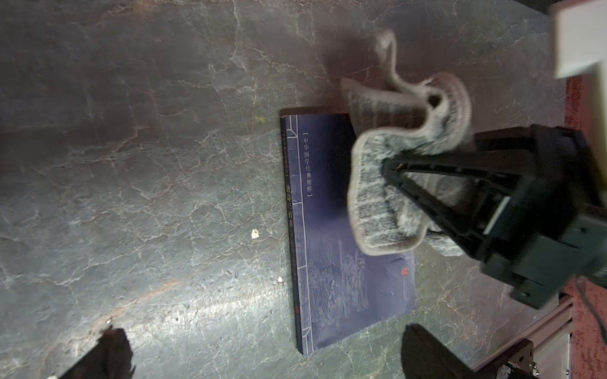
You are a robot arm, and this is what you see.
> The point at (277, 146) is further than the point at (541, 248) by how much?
It's 65 mm deeper.
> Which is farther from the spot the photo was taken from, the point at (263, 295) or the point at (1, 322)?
The point at (263, 295) is the farther one.
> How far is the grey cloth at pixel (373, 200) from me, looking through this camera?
Approximately 218 mm.
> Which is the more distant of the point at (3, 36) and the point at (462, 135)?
It would be the point at (462, 135).
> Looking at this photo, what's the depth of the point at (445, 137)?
Roughly 183 mm from the viewpoint.
